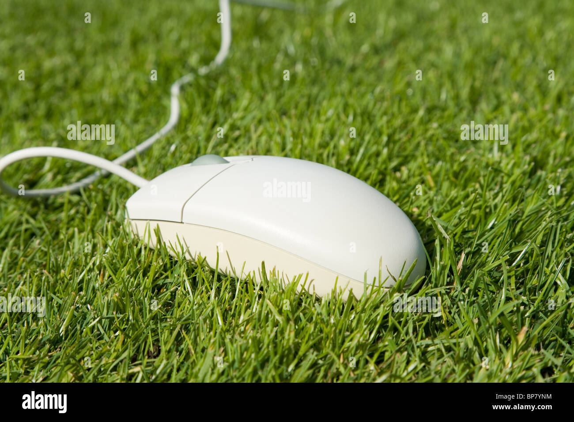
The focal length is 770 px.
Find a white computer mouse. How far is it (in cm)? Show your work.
Location: (279, 221)
Opposite edges: (132, 196), (424, 251)
Size in pixels = sqrt((424 - 132)^2 + (251 - 196)^2) = 297 px
Physical size ≈ 11.0 cm
Depth = focal length * physical size / size in pixels = 770 * 11.0 / 297 = 28.5 cm
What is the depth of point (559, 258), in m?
0.304
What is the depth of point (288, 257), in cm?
27.9
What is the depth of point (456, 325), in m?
0.281
